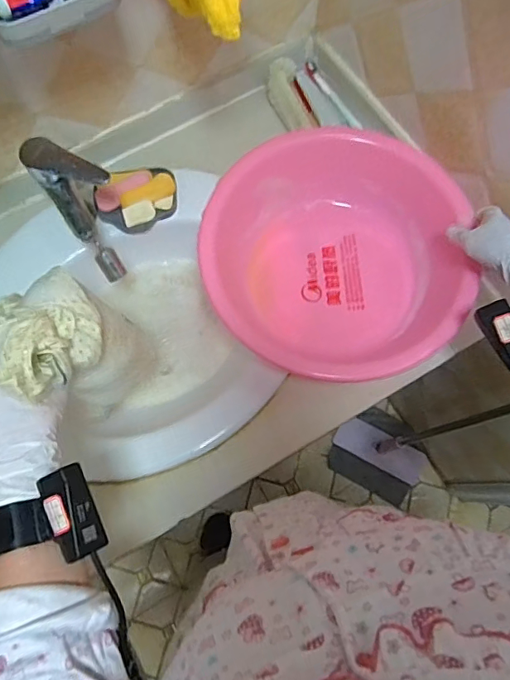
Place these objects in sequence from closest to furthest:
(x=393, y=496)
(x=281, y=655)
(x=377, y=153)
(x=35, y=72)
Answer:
1. (x=281, y=655)
2. (x=35, y=72)
3. (x=377, y=153)
4. (x=393, y=496)

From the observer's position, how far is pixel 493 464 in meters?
1.057

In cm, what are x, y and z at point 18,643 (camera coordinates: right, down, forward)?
(-16.4, 21.1, 34.2)

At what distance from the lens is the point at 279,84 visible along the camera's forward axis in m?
0.757

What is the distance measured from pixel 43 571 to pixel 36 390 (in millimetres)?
146

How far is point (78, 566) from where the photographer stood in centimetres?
39.3

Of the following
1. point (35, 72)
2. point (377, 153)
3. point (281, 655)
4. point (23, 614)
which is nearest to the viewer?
point (281, 655)

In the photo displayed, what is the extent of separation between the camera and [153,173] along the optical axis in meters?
0.747

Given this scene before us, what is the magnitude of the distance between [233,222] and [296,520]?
381 mm

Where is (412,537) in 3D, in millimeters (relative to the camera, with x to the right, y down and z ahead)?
(99, 124, 308)

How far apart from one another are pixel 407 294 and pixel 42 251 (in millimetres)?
552

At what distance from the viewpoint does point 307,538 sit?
418 millimetres

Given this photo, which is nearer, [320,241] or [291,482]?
[320,241]

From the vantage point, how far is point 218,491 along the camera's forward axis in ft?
2.072

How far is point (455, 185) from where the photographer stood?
65.2 centimetres

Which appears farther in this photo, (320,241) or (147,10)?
(320,241)

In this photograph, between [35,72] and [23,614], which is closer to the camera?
[23,614]

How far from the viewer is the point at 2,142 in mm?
657

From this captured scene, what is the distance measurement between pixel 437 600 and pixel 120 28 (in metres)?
0.684

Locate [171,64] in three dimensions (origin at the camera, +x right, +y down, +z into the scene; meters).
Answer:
(-0.118, -0.393, 0.700)

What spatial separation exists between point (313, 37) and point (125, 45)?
0.321 m

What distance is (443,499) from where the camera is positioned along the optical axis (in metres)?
1.323

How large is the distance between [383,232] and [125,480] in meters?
0.494
